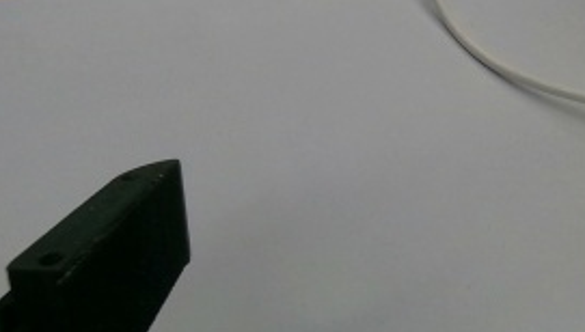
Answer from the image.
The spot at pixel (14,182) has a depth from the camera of 24.3 cm.
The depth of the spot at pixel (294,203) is 22.3 cm.
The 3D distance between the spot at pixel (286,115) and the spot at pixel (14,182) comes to 14.0 cm.
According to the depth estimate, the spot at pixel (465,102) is 27.2 cm from the camera.
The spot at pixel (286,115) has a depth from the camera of 27.0 cm.
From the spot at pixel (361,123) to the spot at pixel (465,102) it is 6.7 cm.
